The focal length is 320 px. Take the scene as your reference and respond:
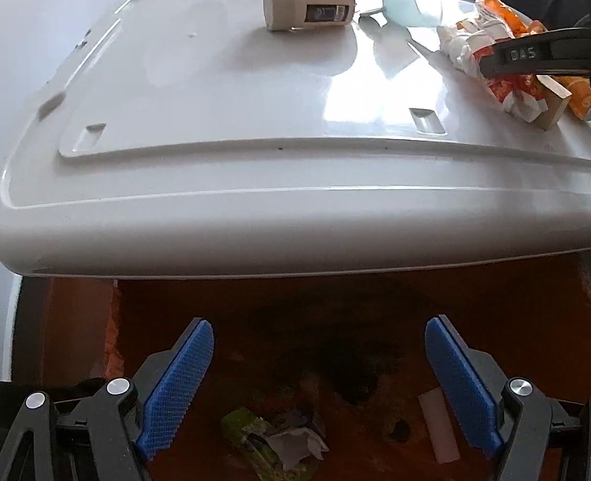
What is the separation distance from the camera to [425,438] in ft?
1.185

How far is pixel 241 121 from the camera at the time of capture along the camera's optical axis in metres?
0.185

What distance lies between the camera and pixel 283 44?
236 mm

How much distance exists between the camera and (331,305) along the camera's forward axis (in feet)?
0.885

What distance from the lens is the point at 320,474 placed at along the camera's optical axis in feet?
1.059

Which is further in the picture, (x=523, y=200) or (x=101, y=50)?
(x=101, y=50)

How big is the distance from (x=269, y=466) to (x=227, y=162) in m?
0.352

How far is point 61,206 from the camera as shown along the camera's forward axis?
0.486 feet

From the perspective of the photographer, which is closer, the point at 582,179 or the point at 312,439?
the point at 582,179

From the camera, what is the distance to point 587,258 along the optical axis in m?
0.192

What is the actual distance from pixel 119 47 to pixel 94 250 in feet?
0.763

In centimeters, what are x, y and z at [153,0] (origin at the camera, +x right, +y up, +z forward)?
(-19.7, 31.6, 30.8)

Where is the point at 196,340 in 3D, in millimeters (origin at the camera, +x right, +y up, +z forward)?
(-34, -34, 102)

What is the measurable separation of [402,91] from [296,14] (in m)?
0.123

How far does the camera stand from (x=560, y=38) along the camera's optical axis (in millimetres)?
87

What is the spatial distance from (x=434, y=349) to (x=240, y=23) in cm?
31.2

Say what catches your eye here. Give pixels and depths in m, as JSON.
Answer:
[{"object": "green wrapper", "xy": [266, 460], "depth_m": 0.327}, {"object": "white strip", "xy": [439, 423], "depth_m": 0.372}, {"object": "orange-lined bin", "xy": [502, 318], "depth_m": 0.288}]

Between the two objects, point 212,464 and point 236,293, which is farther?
point 212,464
